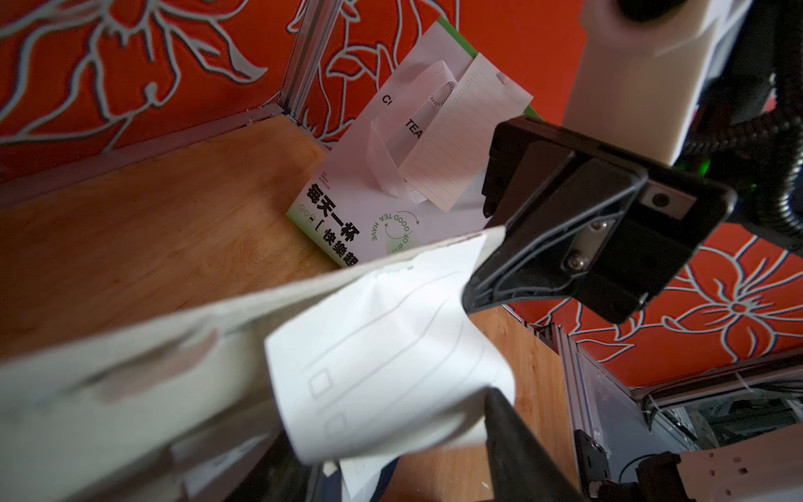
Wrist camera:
### Sideways, where's the lined receipt at [447, 157] compared to the fingertips?
a. left by 44mm b. right by 44mm
b

### How far ahead, along the approach direction, is the lined receipt at [447, 157] from the gripper fingers?
a. 754mm b. 241mm c. 1335mm d. 426mm
b

### wrist cam: the lined receipt at [447, 157] above or below the jaws' center line, how far
a. up by 29mm b. down by 29mm
a

